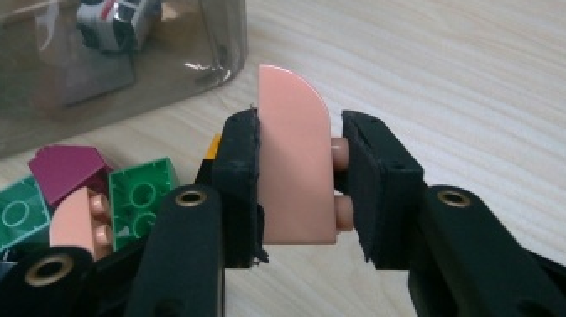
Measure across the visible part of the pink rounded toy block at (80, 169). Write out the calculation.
Physical span ≈ 3.4 cm
Edges: (37, 180), (106, 164)
Span in the image = √((106 - 37)² + (180 - 164)²) = 71 px
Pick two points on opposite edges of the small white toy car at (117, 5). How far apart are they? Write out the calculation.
Physical span ≈ 3.0 cm
Edges: (81, 5), (160, 5)
Span in the image = 160 - 81 = 79 px
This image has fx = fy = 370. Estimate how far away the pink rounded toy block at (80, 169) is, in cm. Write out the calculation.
Distance from the camera = focal length · physical span / span in the image = 370 · 3.4 / 71 = 17.7 cm
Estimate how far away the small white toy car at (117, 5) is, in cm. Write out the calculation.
Distance from the camera = focal length · physical span / span in the image = 370 · 3.0 / 79 = 14.1 cm
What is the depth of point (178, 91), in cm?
22.0
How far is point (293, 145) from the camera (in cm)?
9.3
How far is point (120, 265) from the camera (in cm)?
6.4
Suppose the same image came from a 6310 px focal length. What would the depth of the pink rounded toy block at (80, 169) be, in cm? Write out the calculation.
Distance from the camera = focal length · physical span / span in the image = 6310 · 3.4 / 71 = 302.2 cm
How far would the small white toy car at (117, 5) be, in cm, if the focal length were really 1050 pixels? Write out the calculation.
Distance from the camera = focal length · physical span / span in the image = 1050 · 3.0 / 79 = 39.9 cm
